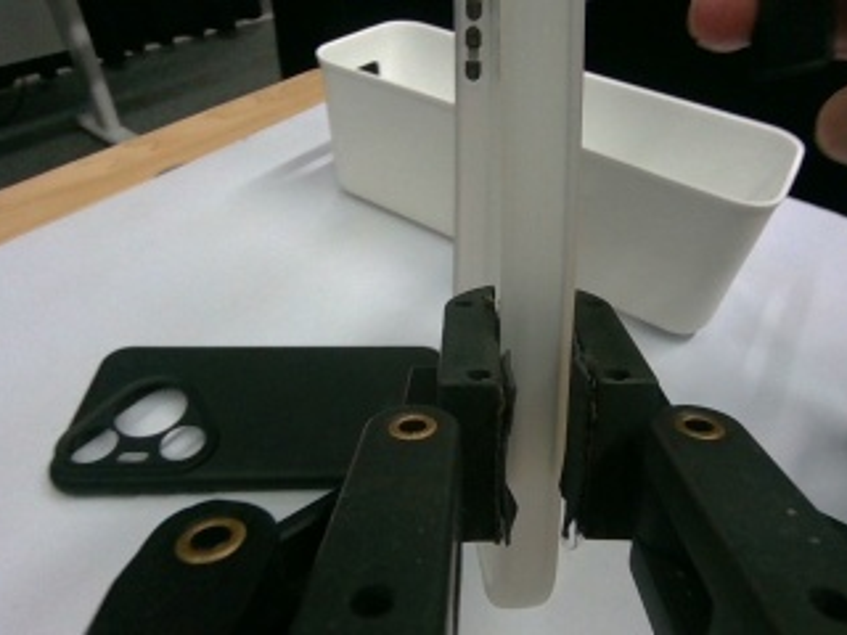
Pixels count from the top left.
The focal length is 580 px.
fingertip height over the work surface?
The drop is 14.2 centimeters.
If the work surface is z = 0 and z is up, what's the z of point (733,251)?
It's 6.8 centimeters up.
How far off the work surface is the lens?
The camera is at 22.4 centimeters.
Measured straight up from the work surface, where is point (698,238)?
It's 7.0 centimeters up.
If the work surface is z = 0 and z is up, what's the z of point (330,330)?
Its height is 0.0 centimeters.
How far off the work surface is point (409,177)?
It's 3.8 centimeters up.
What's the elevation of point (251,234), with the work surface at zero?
It's 0.0 centimeters up.
